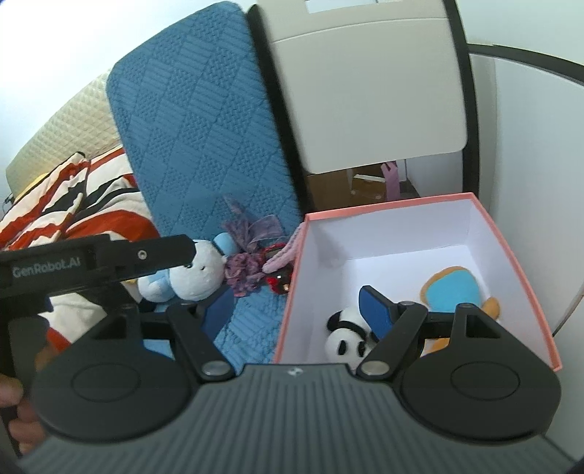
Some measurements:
Comparing the spot at pixel (259,129) with the pink box @ (487,249), the object at greater depth is the spot at pixel (259,129).
The distance from the orange-blue toy @ (453,288) to the panda toy @ (345,337) is 6.3 inches.
Seen from the camera, the panda toy @ (345,337) lies at a depth of 12.8 inches.
Between the orange-blue toy @ (453,288) and the spot at pixel (338,408), the one that lies farther from the camera is the orange-blue toy @ (453,288).
The spot at pixel (465,248) and the pink box @ (487,249) sit about 3.8 inches from each other.
The depth of the spot at pixel (318,74) is 14.4 inches.
The camera depth at the spot at pixel (465,248) is 16.8 inches.
